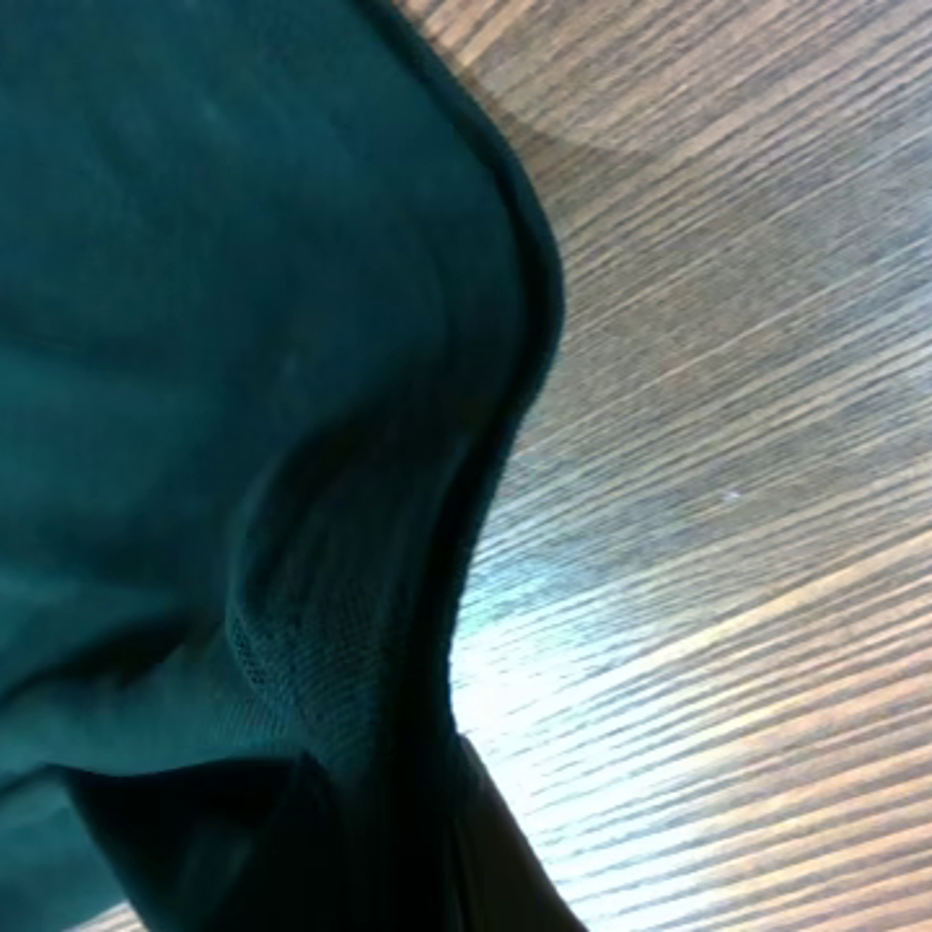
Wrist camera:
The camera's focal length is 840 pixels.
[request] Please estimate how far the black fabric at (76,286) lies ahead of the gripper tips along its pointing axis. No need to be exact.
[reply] 0.10 meters.
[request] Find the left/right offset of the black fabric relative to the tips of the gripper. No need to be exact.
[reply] 0.07 meters left.
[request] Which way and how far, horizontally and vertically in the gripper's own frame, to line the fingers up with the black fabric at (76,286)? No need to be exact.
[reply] 0.07 meters left; 0.03 meters up.
